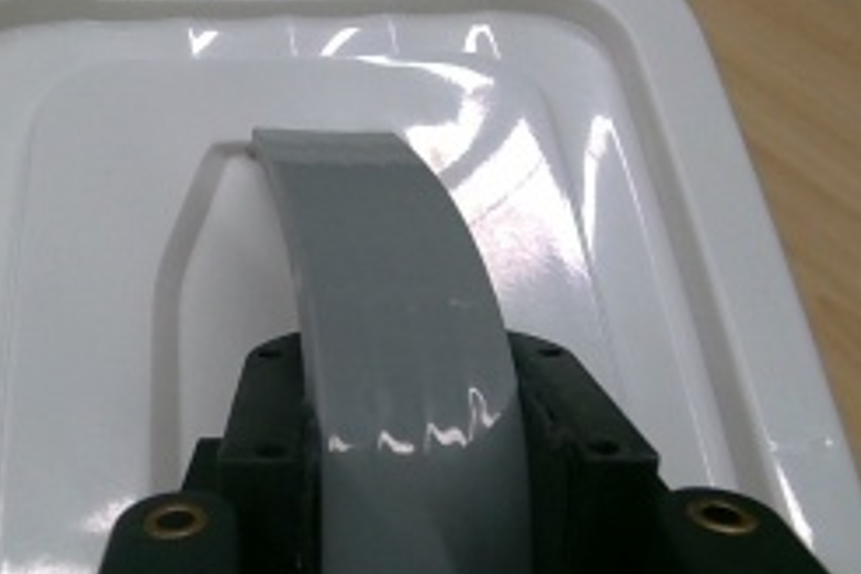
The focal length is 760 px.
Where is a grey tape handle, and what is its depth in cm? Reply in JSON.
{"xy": [411, 383], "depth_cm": 8.1}
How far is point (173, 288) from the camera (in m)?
0.173
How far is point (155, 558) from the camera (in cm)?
6.3
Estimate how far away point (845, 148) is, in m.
0.283
